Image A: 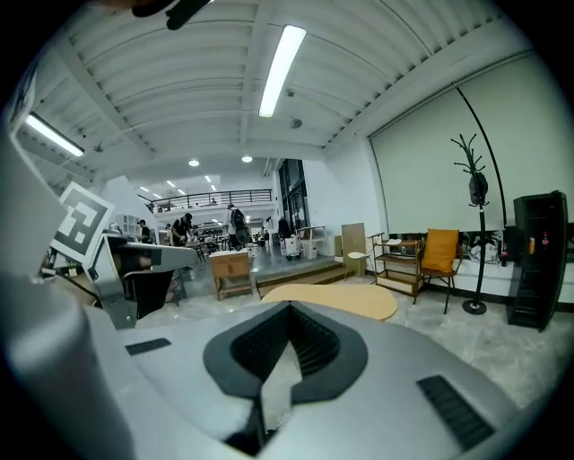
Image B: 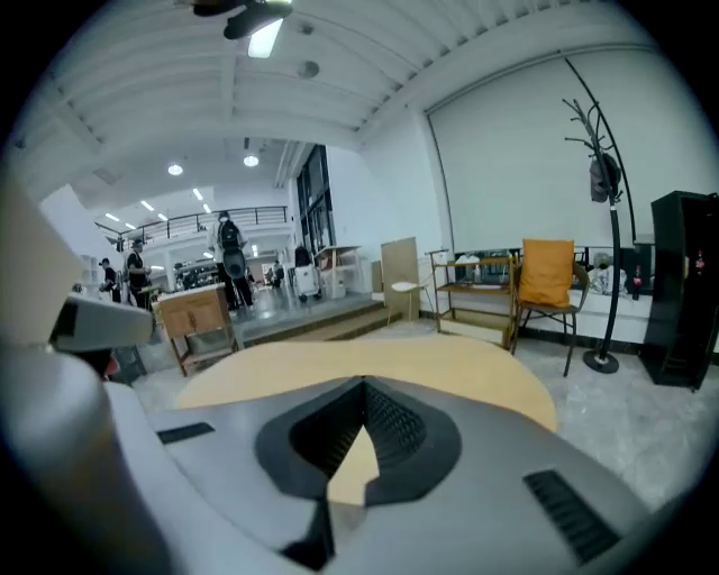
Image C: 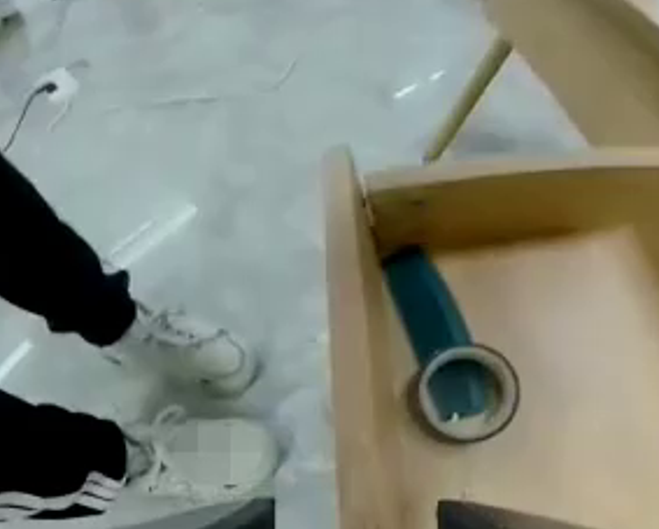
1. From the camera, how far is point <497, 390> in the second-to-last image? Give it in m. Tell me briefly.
That's 0.28 m.
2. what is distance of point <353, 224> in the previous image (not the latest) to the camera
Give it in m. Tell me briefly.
Point <353, 224> in the previous image (not the latest) sits about 2.92 m away.
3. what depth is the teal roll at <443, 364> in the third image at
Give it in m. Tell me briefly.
Roughly 0.18 m from the viewpoint.
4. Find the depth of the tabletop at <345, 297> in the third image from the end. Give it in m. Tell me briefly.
It's 0.91 m away.
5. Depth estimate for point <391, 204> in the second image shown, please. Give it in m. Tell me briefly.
Roughly 2.12 m.
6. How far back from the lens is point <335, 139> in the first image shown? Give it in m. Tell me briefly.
2.51 m, roughly.
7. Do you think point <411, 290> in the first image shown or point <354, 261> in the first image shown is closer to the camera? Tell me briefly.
The nearer one is point <411, 290> in the first image shown.
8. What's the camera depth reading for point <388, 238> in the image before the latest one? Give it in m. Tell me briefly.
Approximately 2.30 m.
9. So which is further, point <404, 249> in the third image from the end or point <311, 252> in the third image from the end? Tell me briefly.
Point <311, 252> in the third image from the end is more distant.
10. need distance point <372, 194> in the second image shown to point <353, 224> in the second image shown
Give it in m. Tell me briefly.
0.69 m or so.
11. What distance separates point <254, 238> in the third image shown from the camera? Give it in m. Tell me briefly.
0.62 m.
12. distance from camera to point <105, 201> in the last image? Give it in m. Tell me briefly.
Roughly 0.66 m from the viewpoint.
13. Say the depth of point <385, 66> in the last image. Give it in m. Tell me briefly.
Approximately 0.88 m.
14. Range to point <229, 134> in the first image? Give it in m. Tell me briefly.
Maybe 2.04 m.
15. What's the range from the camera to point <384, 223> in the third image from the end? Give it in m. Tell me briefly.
Estimated at 2.05 m.
